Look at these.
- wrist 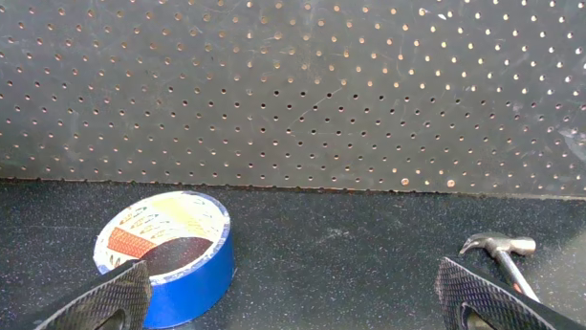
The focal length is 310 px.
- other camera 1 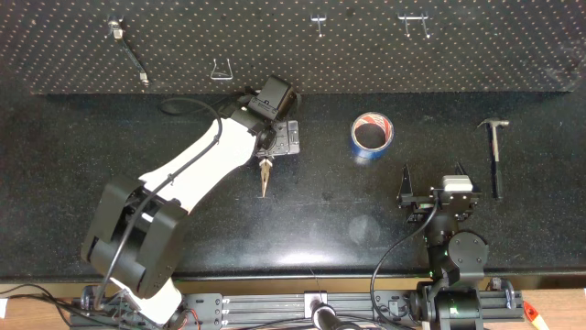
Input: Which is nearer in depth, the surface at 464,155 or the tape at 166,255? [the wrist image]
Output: the tape at 166,255
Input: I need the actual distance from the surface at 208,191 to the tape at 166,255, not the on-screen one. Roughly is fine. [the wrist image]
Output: ~4 inches
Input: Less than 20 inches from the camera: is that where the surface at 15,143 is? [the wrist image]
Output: yep
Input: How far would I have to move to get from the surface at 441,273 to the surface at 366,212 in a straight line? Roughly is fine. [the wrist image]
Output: ~9 inches
